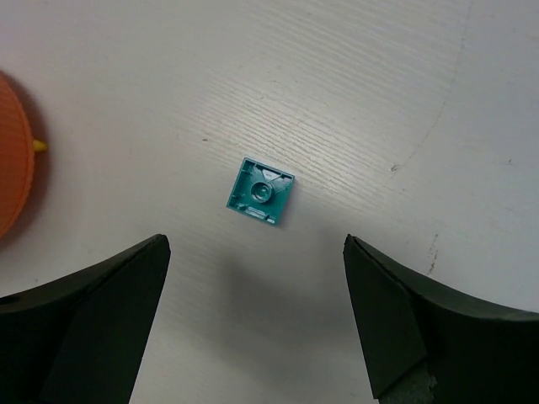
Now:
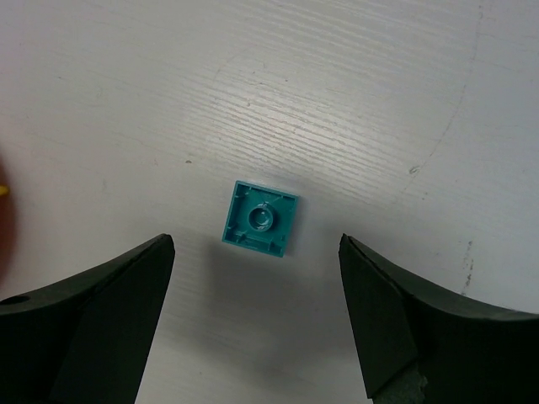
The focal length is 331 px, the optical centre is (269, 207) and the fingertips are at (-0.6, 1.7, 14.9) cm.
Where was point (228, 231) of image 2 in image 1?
[232, 199]
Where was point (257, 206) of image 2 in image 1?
[259, 181]
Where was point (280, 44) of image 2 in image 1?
[294, 50]
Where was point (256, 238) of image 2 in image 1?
[255, 210]
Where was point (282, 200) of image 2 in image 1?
[280, 179]
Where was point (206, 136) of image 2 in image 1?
[223, 120]
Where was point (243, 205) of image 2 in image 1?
[247, 180]
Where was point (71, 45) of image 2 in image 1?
[119, 31]
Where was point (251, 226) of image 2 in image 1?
[252, 198]
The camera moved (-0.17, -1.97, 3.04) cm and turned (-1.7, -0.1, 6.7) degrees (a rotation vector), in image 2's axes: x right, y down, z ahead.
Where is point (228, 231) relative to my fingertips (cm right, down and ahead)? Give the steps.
Match in image 1: (232, 199)
Lens distortion: small
Without the rotation = (232, 199) rotated by (1.7, 0.1, -6.7) degrees = (231, 194)
Disparity in y = 194 − 231 = -37 px
Pixels from centre = 194 − 207 = -13 px
Depth = (focal length × move down − pixels from centre × move ahead) / disparity = (331 × (-1.97) − (-13) × 3.04) / (-37) = (-652.07 − (-39.52)) / (-37) = -612.55 / (-37) = 16.6 cm
Right of the camera = (x − centre x) × depth / focal length = (228 − 269) × 16.6 / 331 = -2.1 cm
Down from the camera = (y − centre y) × depth / focal length = (231 − 207) × 16.6 / 331 = 1.2 cm
From the fingertips = (right, down, depth) − fingertips = (-2.1, 1.2, 16.6) − (-0.6, 1.7, 14.9) = (-1.5, -0.5, 1.7) cm
Between the fingers? maybe
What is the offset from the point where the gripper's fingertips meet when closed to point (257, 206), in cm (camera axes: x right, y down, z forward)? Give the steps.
Match in image 1: (259, 181)
Lens distortion: small
Without the rotation = (259, 181) rotated by (1.7, 0.1, -6.7) degrees = (256, 172)
Disparity in y = 172 − 206 = -34 px
Pixels from centre = 172 − 207 = -35 px
Depth = (focal length × move down − pixels from centre × move ahead) / disparity = (331 × (-1.97) − (-35) × 3.04) / (-34) = (-652.07 − (-106.4)) / (-34) = -545.67 / (-34) = 16.0 cm
Right of the camera = (x − centre x) × depth / focal length = (257 − 269) × 16.0 / 331 = -0.6 cm
Down from the camera = (y − centre y) × depth / focal length = (206 − 207) × 16.0 / 331 = 0.0 cm
From the fingertips = (right, down, depth) − fingertips = (-0.6, 0.0, 16.0) − (-0.6, 1.7, 14.9) = (0.0, -1.7, 1.1) cm
Between the fingers? no
